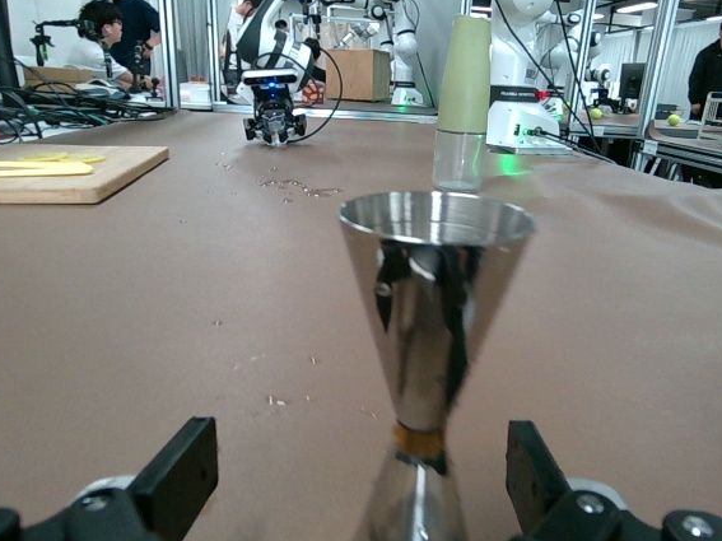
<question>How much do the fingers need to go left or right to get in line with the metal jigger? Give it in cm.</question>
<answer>1.8 cm right</answer>
